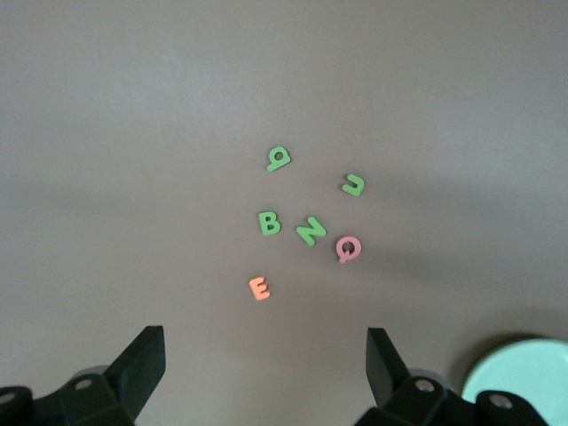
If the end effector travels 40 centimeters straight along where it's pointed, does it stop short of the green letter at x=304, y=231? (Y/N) N
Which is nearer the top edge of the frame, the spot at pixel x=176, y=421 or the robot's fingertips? the robot's fingertips
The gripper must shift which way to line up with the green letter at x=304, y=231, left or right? right
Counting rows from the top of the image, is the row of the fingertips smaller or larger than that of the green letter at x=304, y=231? larger
